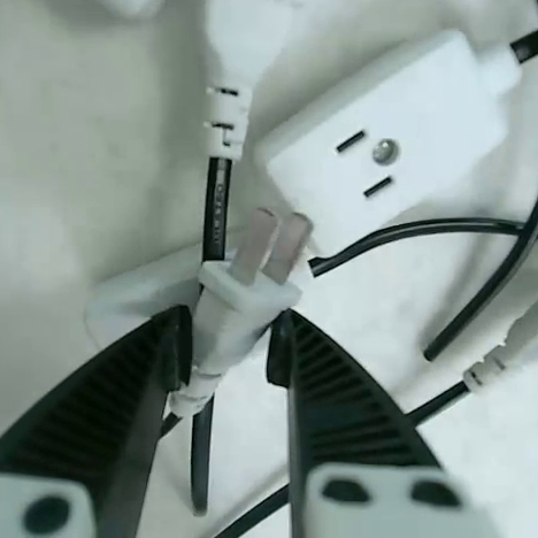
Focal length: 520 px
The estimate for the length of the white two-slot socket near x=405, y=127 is 6cm.
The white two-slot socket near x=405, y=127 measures 3cm across.
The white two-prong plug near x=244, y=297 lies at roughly 11cm from the camera.
